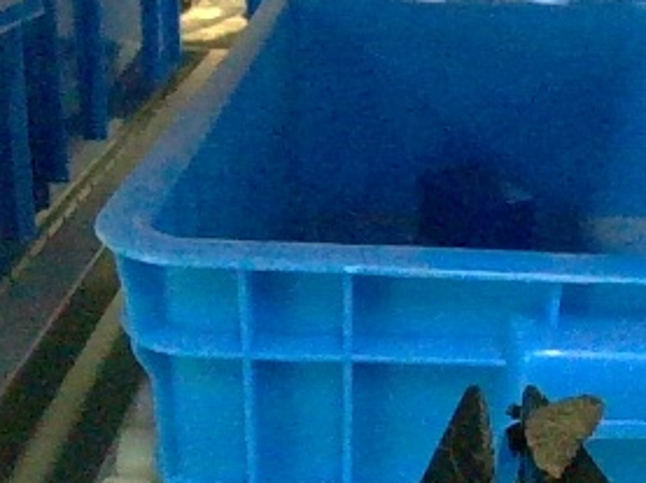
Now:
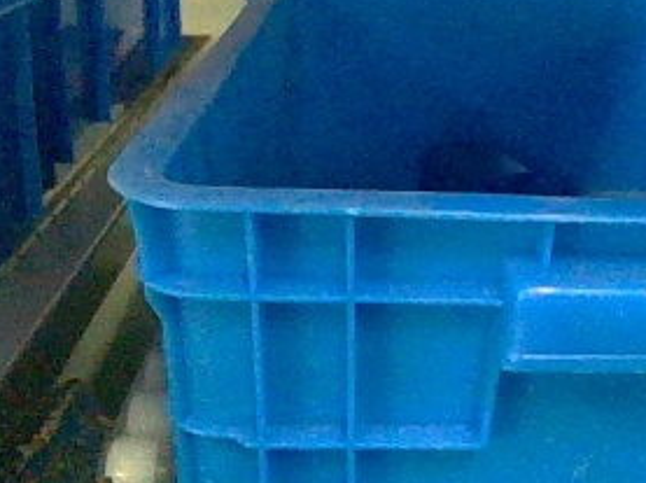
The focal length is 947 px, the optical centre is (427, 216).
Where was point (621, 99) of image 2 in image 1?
[626, 125]
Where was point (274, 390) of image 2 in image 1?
[266, 449]
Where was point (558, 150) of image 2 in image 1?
[561, 176]
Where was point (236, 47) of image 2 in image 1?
[234, 75]
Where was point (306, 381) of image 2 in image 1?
[300, 440]
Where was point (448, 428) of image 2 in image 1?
out of view
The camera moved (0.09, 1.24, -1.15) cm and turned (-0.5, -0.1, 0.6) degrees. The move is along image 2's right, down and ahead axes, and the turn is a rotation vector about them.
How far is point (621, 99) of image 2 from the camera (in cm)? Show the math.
In image 1: (626, 125)
Lens distortion: small
Corrected for the turn = (626, 125) rotated by (0.5, 0.1, -0.6) degrees = (627, 115)
Shift in y = 115 - 99 = 16 px
Pixels from centre = 115 - 216 = -101 px
Depth = (focal length * move down - pixels from centre * move ahead) / shift = (947 * 1.24 - (-101) * (-1.15)) / 16 = (1174.28 - 116.15) / 16 = 1058.13 / 16 = 66.1 cm
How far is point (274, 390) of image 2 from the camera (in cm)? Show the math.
In image 1: (266, 449)
Lens distortion: small
Corrected for the turn = (266, 449) rotated by (0.5, 0.1, -0.6) degrees = (270, 442)
Shift in y = 442 - 390 = 52 px
Pixels from centre = 442 - 216 = 226 px
Depth = (focal length * move down - pixels from centre * move ahead) / shift = (947 * 1.24 - 226 * (-1.15)) / 52 = (1174.28 - (-259.9)) / 52 = 1434.18 / 52 = 27.6 cm
